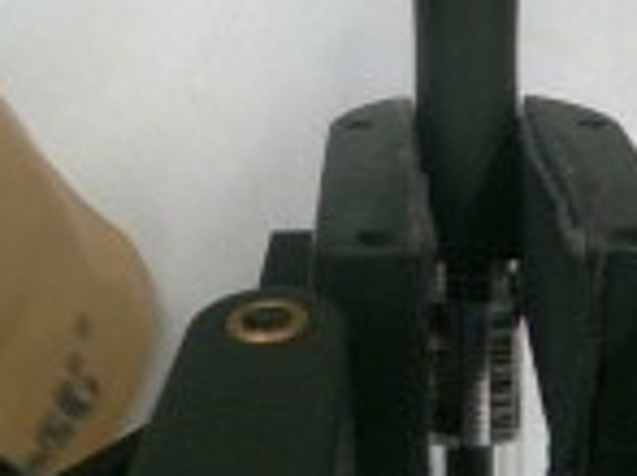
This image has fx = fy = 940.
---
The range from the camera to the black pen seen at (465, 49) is 9.5 cm.
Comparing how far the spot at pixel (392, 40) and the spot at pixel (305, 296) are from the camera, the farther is the spot at pixel (392, 40).
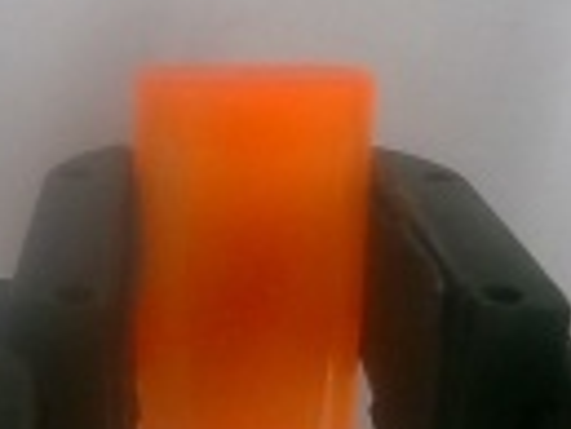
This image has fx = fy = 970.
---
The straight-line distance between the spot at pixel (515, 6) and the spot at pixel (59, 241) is 8.9 cm.
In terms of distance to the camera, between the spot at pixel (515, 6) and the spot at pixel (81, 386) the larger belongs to the spot at pixel (515, 6).
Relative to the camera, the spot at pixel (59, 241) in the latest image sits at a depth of 8.2 cm.
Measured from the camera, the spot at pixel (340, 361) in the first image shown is 7.1 cm away.
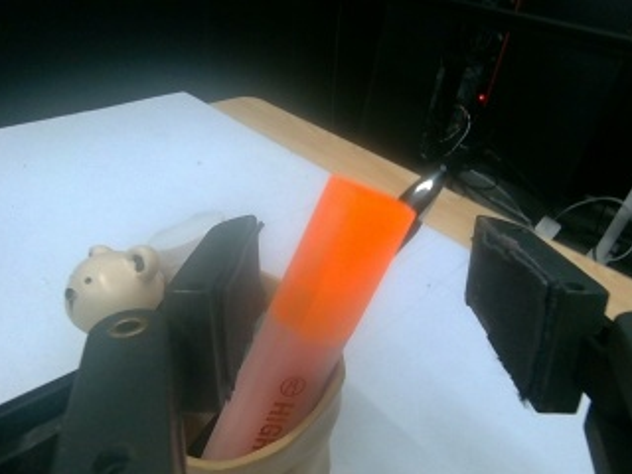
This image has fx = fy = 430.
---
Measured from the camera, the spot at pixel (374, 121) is 146.0 cm away.
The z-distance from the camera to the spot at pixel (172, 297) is 7.0 cm.
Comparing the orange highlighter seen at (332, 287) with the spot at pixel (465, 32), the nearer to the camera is the orange highlighter seen at (332, 287).
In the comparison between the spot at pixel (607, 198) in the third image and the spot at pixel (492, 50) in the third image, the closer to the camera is the spot at pixel (607, 198) in the third image.
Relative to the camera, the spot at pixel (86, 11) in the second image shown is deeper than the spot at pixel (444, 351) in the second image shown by 4.8 cm.
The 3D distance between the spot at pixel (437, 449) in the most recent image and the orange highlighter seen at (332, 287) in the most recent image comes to 12.7 cm.
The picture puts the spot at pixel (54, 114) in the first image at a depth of 20.8 cm.
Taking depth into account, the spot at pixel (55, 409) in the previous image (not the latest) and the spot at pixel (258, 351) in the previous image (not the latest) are 2.4 cm apart.
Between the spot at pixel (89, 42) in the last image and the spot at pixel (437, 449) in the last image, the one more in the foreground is the spot at pixel (437, 449) in the last image.
